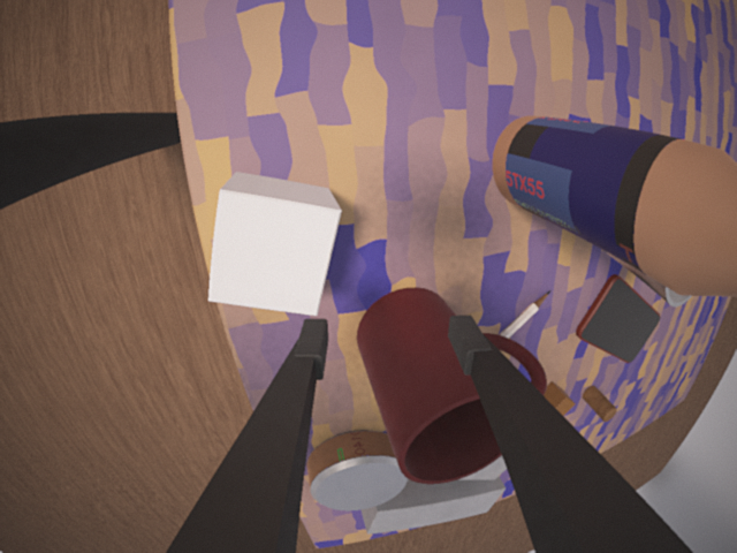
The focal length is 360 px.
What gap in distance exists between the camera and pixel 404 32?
16.0 centimetres

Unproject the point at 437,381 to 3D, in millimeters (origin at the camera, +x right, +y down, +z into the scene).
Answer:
(30, 46, 151)

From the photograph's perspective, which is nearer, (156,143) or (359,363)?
(359,363)

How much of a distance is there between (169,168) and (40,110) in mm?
494

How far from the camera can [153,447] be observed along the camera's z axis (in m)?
1.24

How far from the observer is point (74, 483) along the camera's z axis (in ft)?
4.12

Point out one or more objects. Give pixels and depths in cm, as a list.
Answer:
- can (355, 471): 24.6 cm
- cube (272, 243): 14.4 cm
- mug (430, 386): 15.1 cm
- bottle (629, 196): 10.8 cm
- phone (618, 320): 28.8 cm
- cylinder (599, 403): 31.3 cm

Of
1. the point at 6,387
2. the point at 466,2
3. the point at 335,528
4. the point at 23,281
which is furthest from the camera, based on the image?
the point at 6,387

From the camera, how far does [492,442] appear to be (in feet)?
0.57

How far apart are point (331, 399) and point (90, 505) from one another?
7.626ft

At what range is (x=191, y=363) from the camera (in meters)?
1.10

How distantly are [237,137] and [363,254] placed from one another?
97mm

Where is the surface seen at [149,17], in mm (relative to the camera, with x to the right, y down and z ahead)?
(-578, -682, 644)

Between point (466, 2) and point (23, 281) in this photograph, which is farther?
point (23, 281)

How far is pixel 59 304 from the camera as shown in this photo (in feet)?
2.95

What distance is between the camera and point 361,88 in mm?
170

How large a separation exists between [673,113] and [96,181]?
1.20 meters

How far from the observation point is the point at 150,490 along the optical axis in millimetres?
1356
